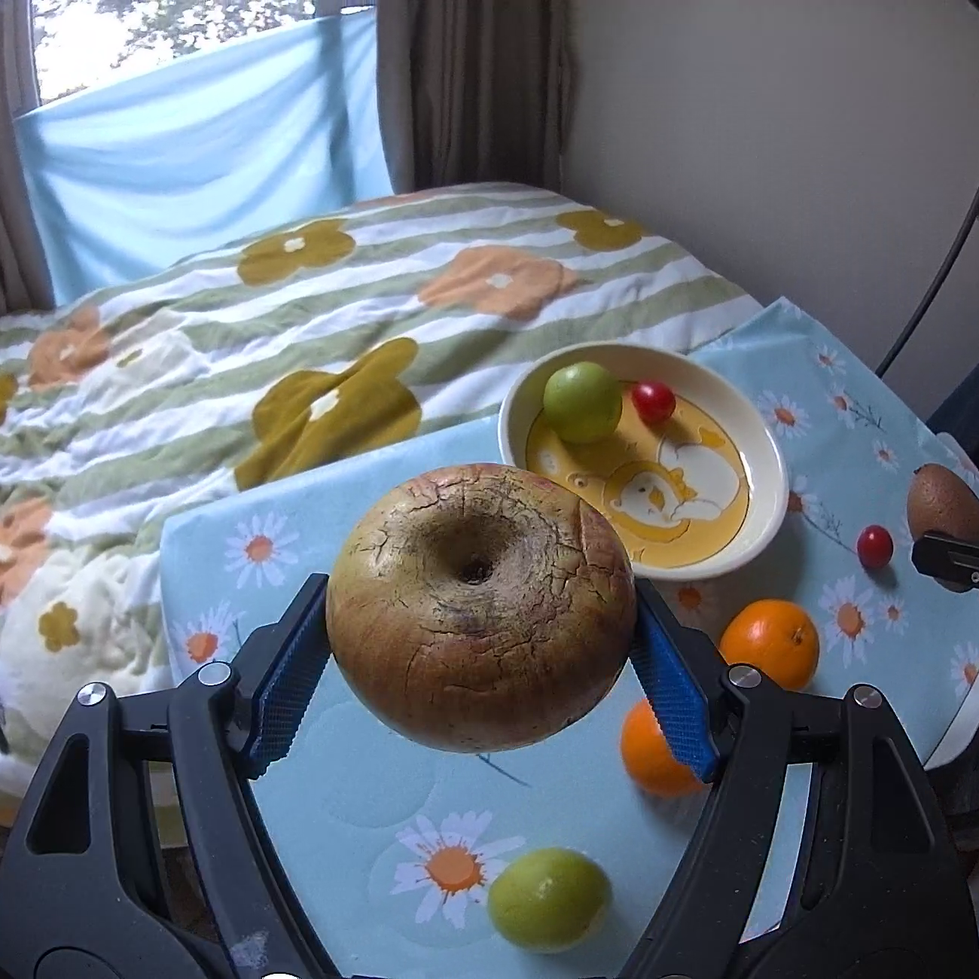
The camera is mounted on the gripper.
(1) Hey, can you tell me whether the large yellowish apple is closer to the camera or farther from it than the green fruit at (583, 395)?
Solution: Closer.
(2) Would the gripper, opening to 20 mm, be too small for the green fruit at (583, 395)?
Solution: Yes.
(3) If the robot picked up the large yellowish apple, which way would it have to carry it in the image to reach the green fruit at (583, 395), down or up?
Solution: Up.
